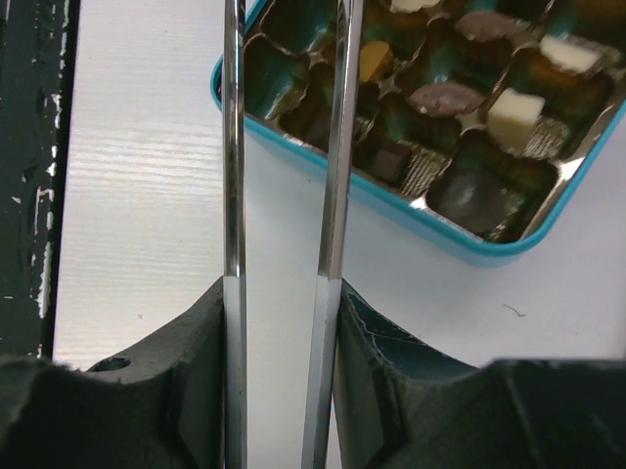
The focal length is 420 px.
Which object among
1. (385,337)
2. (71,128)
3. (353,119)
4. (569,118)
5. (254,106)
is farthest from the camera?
(71,128)

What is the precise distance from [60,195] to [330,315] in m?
0.229

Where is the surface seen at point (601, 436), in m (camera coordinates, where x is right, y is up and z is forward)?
(0.021, -0.015, 0.032)

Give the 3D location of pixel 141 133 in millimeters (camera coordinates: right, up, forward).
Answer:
(-116, 69, 279)

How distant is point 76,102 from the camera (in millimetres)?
275

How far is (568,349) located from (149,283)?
29.2 centimetres

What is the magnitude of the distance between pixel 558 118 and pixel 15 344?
1.054 ft

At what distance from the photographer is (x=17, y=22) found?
274 mm

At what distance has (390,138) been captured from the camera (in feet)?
0.794

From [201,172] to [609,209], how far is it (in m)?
0.302

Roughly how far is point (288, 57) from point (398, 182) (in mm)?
98

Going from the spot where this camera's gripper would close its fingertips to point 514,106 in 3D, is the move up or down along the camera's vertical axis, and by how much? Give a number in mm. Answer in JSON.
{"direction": "up", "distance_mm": 78}

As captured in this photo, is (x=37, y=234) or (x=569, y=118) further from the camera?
(x=37, y=234)

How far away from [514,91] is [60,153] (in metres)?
0.270

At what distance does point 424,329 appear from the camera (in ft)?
0.954

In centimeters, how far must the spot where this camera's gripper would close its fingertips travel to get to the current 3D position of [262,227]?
13.8

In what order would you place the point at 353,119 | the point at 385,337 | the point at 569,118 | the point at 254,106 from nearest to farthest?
the point at 385,337 < the point at 353,119 < the point at 569,118 < the point at 254,106

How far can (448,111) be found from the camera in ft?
0.716

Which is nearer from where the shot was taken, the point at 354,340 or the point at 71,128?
the point at 354,340

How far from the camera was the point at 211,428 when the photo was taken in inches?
3.58

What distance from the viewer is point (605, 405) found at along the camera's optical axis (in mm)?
34

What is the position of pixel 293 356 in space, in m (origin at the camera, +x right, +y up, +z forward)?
(-0.013, -0.079, 0.274)

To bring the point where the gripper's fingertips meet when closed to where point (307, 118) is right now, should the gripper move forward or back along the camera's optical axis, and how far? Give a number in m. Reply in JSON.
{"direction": "forward", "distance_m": 0.103}

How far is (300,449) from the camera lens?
0.266 metres

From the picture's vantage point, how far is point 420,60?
23.7cm

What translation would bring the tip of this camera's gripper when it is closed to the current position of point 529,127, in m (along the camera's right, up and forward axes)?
(0.111, 0.067, 0.053)

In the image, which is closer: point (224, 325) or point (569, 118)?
point (224, 325)
